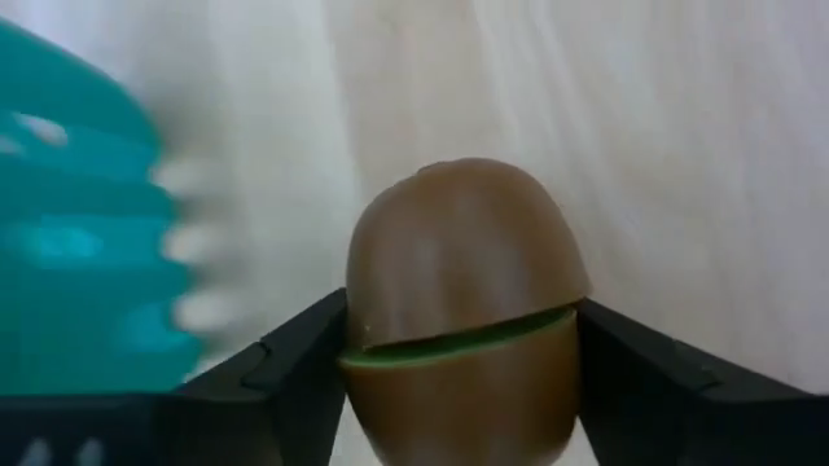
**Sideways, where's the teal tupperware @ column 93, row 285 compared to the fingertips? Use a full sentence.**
Taken left-right from the claw, the teal tupperware @ column 93, row 285 is located 10.0 centimeters left.

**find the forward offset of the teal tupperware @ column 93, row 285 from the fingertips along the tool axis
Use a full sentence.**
The approach depth from the fingertips to the teal tupperware @ column 93, row 285 is about 0.7 centimeters.

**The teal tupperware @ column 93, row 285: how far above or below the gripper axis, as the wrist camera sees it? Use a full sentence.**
In the end effector frame, the vertical misalignment between the approach axis and the teal tupperware @ column 93, row 285 is 0.3 centimeters up.

